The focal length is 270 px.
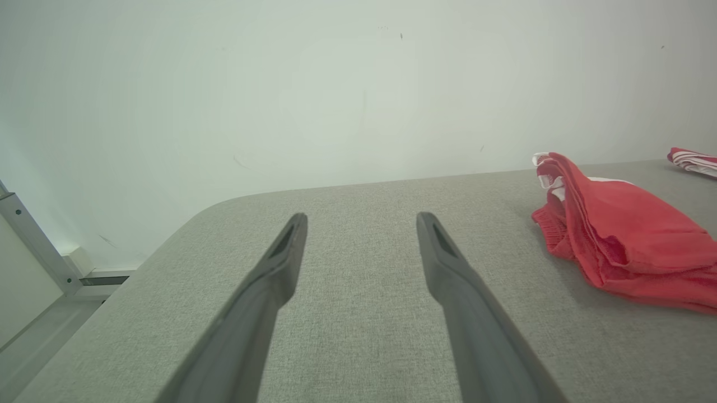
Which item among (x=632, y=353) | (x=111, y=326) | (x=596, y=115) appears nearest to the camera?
(x=632, y=353)

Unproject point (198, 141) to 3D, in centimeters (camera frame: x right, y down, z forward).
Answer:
(-38.1, -17.5, 65.0)

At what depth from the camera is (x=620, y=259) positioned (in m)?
0.210

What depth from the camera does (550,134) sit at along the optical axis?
63.6 cm

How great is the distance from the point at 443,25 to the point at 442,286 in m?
0.621

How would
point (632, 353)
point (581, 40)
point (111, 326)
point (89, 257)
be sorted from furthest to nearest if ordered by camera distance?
point (89, 257)
point (581, 40)
point (111, 326)
point (632, 353)

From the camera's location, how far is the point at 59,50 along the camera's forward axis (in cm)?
56.5

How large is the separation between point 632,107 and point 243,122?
0.904 m

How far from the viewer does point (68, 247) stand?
79.8cm

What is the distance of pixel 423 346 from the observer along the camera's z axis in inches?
8.67

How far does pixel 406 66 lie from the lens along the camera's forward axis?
0.576 meters

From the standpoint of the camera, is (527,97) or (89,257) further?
(89,257)

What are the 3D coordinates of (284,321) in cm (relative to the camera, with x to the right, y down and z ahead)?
(-6.8, 9.9, 25.1)

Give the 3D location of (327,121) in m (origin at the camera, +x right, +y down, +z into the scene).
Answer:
(-0.068, -0.212, 0.628)

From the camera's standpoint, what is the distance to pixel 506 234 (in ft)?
1.049

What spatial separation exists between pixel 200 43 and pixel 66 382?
0.614 meters

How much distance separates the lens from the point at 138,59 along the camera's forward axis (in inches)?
22.67

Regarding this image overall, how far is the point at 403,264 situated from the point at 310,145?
0.449m

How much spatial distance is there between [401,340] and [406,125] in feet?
1.687

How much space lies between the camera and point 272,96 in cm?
60.6

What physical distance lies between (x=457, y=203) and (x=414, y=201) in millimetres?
61

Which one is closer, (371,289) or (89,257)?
(371,289)

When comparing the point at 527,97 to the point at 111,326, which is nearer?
the point at 111,326
